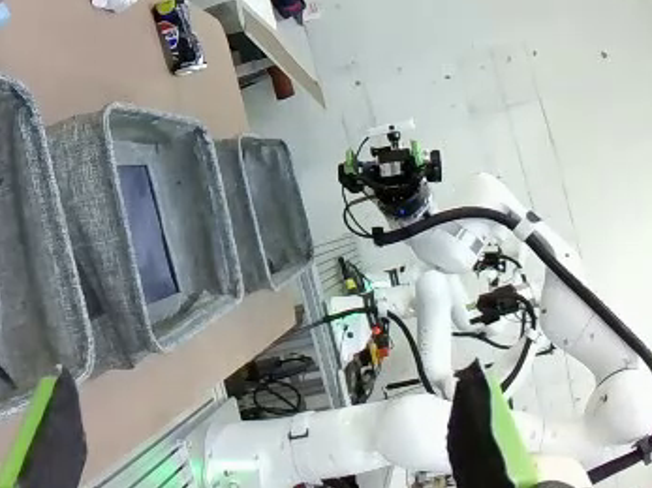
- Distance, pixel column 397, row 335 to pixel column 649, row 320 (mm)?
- 1774 mm
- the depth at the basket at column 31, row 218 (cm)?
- 46.2 cm
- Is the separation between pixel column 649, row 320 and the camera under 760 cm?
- Yep
